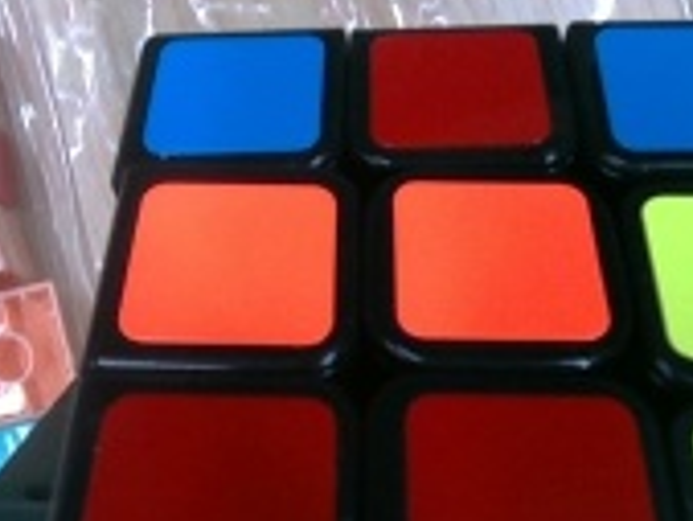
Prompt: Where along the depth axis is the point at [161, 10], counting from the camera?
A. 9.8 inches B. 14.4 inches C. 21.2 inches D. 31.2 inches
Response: A. 9.8 inches

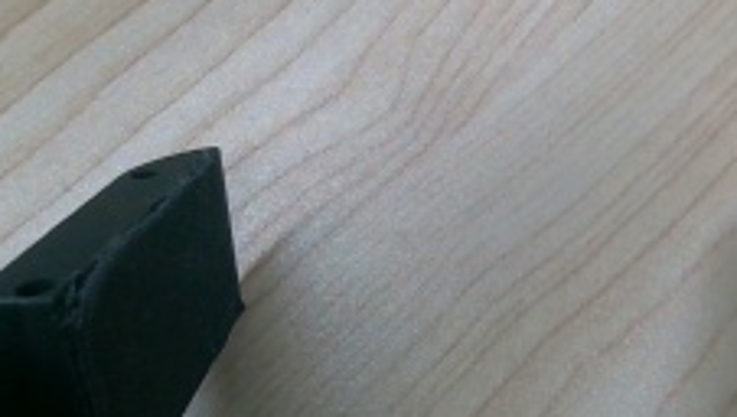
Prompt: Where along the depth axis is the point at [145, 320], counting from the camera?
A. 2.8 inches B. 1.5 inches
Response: A. 2.8 inches

